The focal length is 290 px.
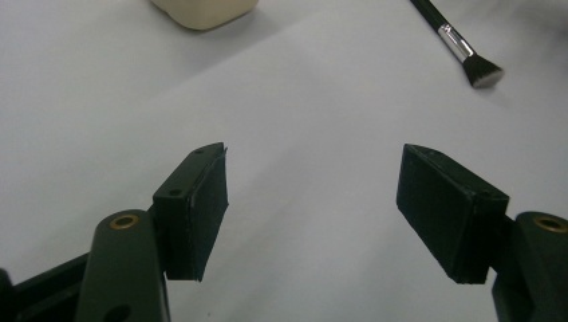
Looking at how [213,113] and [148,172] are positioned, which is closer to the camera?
[148,172]

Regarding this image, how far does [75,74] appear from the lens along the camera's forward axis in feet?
0.623

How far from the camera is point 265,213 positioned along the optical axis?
16.7 centimetres

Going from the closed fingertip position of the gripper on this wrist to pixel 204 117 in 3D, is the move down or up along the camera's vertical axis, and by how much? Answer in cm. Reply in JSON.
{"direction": "up", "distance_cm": 3.1}

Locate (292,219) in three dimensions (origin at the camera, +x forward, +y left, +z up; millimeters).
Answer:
(168, -5, -33)

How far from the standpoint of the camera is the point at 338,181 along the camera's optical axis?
0.186 m

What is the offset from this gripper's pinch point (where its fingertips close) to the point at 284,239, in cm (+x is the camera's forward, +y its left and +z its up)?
(5.0, 1.0, -4.1)

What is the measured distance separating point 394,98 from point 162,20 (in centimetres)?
19.5

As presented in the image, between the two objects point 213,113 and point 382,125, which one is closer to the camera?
point 213,113

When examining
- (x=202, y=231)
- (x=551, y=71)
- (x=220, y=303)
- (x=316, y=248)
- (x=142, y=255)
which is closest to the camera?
(x=142, y=255)

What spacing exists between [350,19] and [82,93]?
0.770 ft

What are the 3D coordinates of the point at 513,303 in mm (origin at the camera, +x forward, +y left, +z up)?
(63, -50, -31)

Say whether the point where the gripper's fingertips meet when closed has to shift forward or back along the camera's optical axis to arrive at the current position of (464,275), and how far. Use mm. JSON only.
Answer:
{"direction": "back", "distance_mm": 35}

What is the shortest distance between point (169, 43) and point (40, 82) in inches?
3.37

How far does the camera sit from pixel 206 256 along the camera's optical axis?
8.5 centimetres

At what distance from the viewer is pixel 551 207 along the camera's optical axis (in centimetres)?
21.0

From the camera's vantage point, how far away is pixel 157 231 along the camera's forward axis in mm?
72

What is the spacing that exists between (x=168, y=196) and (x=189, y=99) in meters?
0.139

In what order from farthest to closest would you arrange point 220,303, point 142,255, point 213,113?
point 213,113
point 220,303
point 142,255

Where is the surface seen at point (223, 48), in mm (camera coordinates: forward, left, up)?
(226, 48, 87)

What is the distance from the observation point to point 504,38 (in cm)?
31.4

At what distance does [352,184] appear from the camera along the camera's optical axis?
0.615ft

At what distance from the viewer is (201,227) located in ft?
0.264

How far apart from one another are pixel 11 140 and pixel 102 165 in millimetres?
52

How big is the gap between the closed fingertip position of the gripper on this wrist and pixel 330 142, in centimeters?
9.3

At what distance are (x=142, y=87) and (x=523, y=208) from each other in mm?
278
